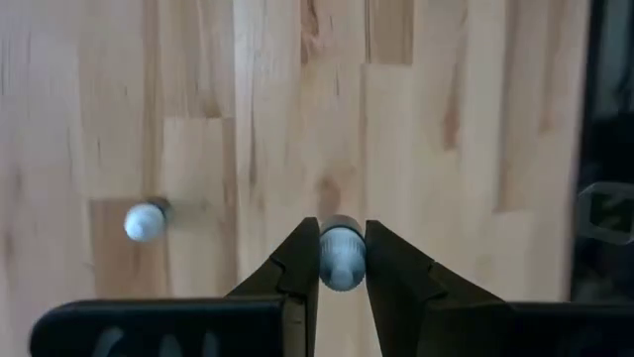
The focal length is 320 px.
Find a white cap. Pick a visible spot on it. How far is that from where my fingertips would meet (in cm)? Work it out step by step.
Where the fingertips would meet: at (349, 237), depth ≈ 11.0 cm
White cap: at (144, 224), depth ≈ 16.5 cm
Forward = object depth - fingertip depth = 16.5 - 11.0 = 5.5 cm
Right of the fingertips ≈ -10.1 cm
Down from the fingertips ≈ 0.3 cm
Distance = sqrt(forward^2 + right^2 + down^2) = sqrt(5.5^2 + (-10.1)^2 + 0.3^2) = 11.5 cm
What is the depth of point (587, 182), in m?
0.299
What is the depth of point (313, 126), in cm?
22.8
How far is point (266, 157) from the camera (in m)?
0.220
